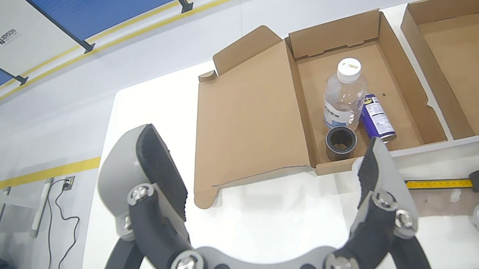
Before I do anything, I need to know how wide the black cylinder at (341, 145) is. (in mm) 52mm.
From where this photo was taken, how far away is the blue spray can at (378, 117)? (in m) 0.375m.
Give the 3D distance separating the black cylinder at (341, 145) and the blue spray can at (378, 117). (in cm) 8.5cm.
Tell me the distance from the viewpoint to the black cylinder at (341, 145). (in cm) 37.2cm.
